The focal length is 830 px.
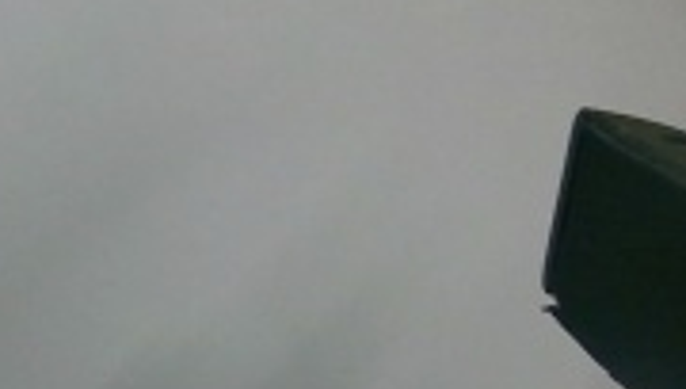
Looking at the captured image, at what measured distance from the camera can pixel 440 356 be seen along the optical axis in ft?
0.52

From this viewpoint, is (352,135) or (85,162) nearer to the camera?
(85,162)

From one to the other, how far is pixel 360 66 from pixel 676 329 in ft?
0.39

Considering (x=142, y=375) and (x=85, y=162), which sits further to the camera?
(x=85, y=162)

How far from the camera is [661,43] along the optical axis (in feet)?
0.78

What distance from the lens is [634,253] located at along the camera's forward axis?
95 mm

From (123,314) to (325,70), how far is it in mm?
79

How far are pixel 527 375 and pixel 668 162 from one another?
81 millimetres

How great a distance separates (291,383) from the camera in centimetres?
14.6

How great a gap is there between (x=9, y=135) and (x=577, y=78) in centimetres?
13.9

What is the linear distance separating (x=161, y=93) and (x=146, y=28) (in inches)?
0.76

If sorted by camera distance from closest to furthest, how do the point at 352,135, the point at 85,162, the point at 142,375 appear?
1. the point at 142,375
2. the point at 85,162
3. the point at 352,135

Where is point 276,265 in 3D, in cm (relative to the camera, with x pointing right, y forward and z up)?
(-1.3, 15.9, -1.3)

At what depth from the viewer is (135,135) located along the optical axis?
16.5cm

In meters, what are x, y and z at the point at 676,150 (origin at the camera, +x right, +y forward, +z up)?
(0.034, 0.095, 0.005)

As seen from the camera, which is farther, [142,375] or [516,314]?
[516,314]

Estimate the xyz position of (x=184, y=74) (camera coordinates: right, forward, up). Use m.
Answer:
(-0.035, 0.178, 0.026)

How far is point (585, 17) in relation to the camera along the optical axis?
23.5 centimetres

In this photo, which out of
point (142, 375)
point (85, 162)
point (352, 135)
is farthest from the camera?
point (352, 135)

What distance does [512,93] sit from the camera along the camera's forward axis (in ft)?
0.69

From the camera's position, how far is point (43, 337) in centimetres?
13.4

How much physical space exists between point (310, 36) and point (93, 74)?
5.4 cm

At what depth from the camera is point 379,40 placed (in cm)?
20.5
